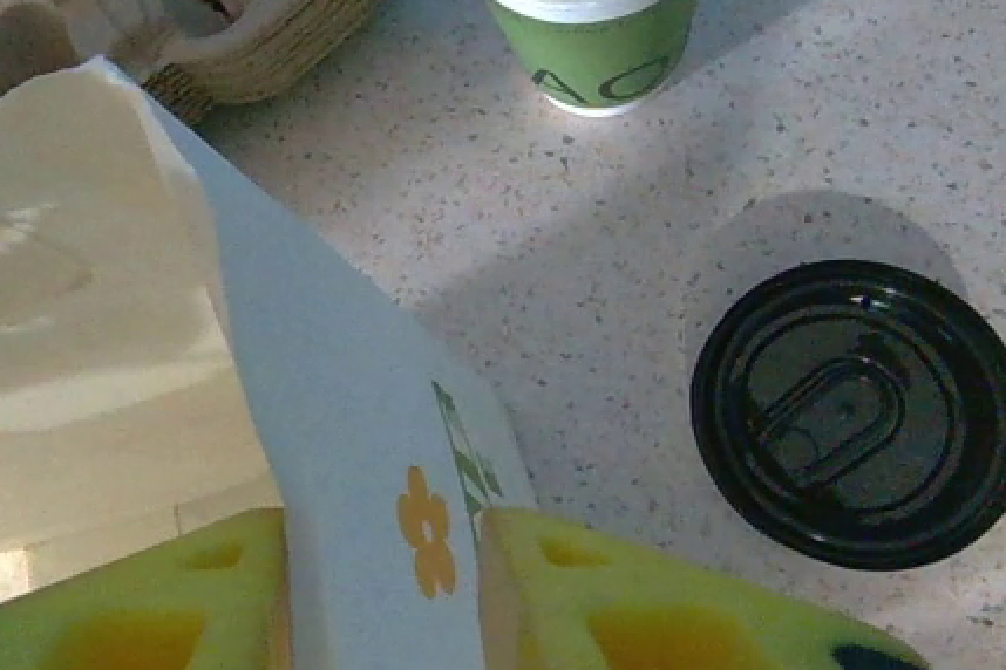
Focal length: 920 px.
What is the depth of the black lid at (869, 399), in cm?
27.6
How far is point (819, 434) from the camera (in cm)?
28.5
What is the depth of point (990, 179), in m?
0.315
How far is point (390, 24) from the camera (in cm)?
40.3
